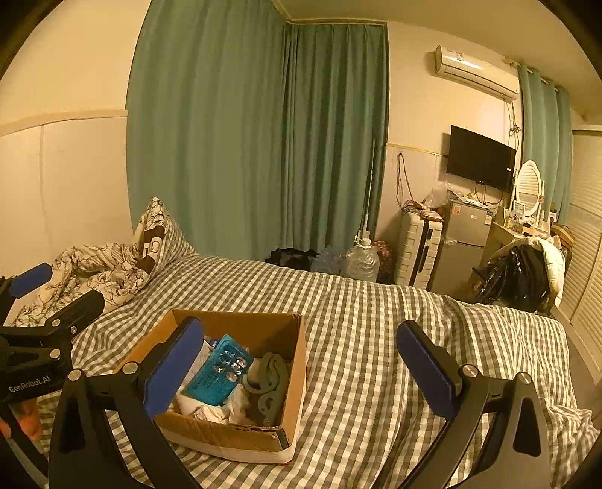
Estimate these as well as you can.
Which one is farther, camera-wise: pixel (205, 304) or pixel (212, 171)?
pixel (212, 171)
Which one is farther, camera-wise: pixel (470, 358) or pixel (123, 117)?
pixel (123, 117)
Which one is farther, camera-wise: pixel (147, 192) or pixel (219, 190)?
pixel (219, 190)
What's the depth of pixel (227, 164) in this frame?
124.0 cm
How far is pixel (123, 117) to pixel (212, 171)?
63.6 cm
